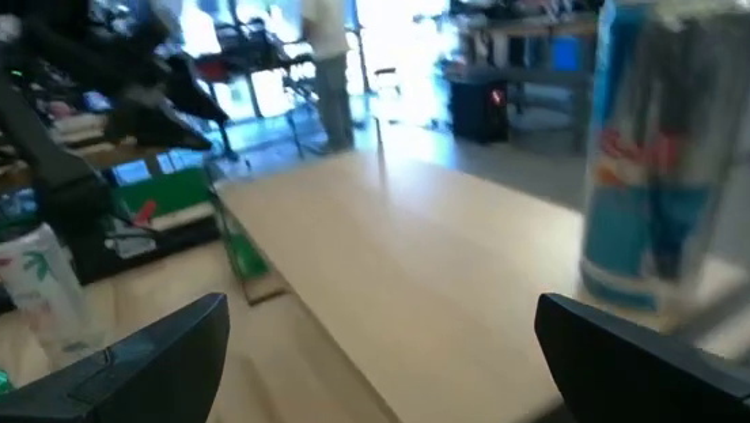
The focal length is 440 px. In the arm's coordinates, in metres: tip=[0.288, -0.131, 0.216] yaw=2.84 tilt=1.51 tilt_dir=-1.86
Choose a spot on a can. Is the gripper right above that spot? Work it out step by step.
Can: at (678, 46)
Where the gripper would land: below the picture
Gap right in the picture ≈ 0.116 m
Gap up in the picture ≈ 0.082 m
Picture right, in the arm's axes = (cos(yaw), sin(yaw)) = (cos(2.84), sin(2.84)) = (-0.955, 0.297)
Picture up, in the arm's axes = (-sin(yaw), cos(yaw)) = (-0.297, -0.955)
Move = gap right × picture right + gap up × picture up = 0.116 × (-0.955, 0.297) + 0.082 × (-0.297, -0.955) = (-0.135, -0.044) m
New position = tip + move = (0.288, -0.131) + (-0.135, -0.044) = (0.153, -0.175) m
Distance to move = √((-0.135)² + (-0.044)²) = 0.142 m
Lined up (within 0.02 m)? 0.142 ≥ 0.02, so no
